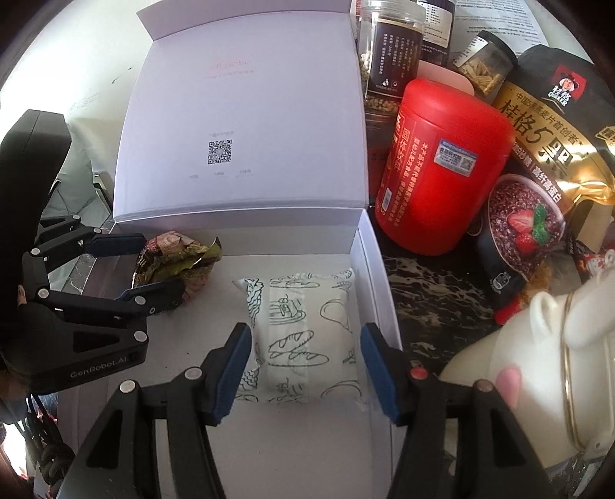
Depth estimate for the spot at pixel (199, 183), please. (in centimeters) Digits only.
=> 16.0
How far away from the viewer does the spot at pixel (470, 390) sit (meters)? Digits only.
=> 0.062
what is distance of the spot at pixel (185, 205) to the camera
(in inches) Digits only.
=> 6.4
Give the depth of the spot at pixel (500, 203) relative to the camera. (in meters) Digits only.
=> 0.161
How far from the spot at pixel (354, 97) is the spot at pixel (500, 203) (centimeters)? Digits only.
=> 16.4
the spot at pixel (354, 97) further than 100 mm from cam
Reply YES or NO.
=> YES
